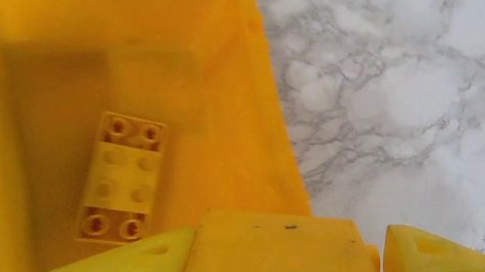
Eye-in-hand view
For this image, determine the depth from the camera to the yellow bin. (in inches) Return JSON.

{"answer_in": 7.2}

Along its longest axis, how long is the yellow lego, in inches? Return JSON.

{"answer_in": 2.5}

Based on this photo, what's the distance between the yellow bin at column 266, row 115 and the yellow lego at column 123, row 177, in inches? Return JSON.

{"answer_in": 3.1}

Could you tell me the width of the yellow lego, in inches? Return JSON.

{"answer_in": 1.2}

